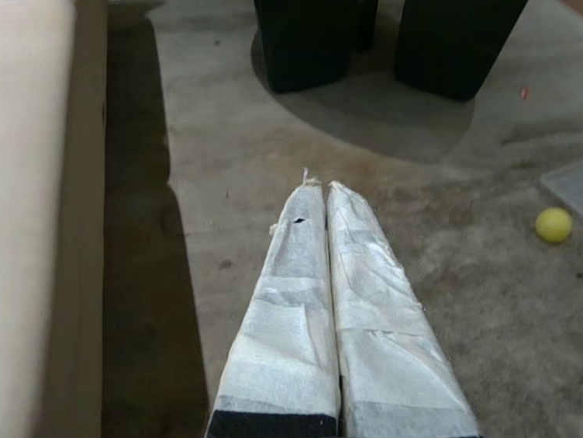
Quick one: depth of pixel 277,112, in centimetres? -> 130.7 cm.
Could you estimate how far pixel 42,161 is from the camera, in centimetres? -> 48.5 cm.
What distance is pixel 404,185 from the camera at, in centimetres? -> 112.9 cm.
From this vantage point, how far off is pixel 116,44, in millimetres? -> 1535 mm.
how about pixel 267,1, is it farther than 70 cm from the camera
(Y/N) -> Y.
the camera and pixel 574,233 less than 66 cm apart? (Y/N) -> N.
